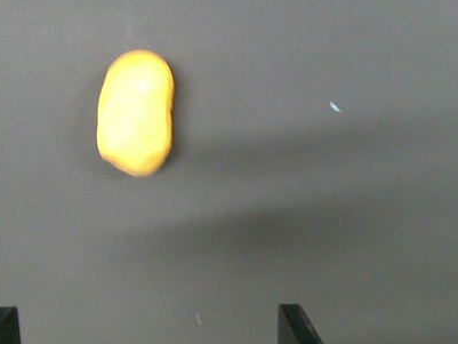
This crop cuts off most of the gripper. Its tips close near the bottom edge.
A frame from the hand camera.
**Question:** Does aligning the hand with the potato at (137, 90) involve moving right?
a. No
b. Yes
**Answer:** a

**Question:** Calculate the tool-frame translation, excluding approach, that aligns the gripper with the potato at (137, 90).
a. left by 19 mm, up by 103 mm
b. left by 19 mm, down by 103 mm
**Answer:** a

